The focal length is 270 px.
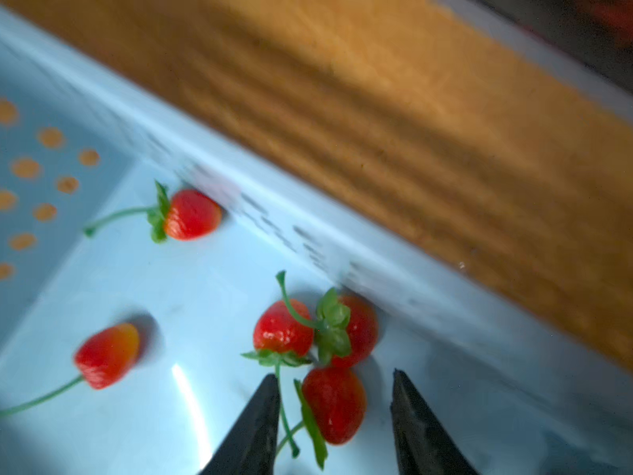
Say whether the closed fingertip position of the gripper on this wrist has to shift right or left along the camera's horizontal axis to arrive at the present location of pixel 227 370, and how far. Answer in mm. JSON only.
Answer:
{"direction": "left", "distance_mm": 43}

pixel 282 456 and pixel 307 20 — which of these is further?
pixel 307 20

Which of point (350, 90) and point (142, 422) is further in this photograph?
point (350, 90)

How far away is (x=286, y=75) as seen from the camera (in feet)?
0.491

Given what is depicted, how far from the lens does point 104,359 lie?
0.111m

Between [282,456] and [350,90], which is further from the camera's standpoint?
[350,90]

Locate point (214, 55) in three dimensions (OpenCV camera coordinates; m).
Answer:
(-0.059, -0.099, 0.157)

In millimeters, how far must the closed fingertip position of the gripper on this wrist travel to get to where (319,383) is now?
9

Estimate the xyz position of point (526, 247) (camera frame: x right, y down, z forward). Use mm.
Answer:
(97, 4, 119)

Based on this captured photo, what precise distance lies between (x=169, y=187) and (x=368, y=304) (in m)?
0.113

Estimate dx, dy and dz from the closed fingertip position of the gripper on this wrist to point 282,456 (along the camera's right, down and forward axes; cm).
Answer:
(-1.8, 3.4, 1.5)

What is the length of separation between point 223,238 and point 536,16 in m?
0.204

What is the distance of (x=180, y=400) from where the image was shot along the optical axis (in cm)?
11.9

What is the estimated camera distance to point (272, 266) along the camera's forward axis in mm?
126

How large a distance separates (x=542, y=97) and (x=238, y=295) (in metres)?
0.179

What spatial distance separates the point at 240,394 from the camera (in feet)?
0.384

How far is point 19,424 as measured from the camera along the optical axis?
12.6 centimetres

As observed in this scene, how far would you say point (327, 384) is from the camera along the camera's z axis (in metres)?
0.103

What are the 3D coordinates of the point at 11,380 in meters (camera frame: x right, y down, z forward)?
(-0.144, 0.063, 0.130)

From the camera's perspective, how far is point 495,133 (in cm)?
13.2

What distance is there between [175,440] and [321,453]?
0.066m

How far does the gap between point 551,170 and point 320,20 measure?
0.476 ft

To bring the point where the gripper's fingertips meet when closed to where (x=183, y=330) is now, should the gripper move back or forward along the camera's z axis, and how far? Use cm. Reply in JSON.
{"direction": "forward", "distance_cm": 3.0}

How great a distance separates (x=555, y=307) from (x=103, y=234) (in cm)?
21.7

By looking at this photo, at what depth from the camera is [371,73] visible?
0.475ft
